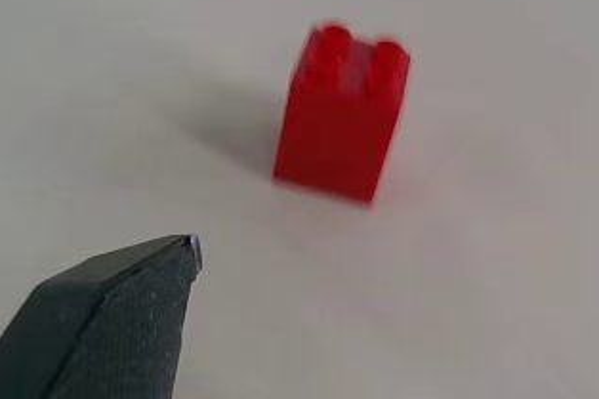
### How long is the red cube seen at <340, 113> in actual size?
A: 9 cm
B: 5 cm
B

### For my lab report, what is the width of the red cube seen at <340, 113>? A rough figure will do.
3 cm.

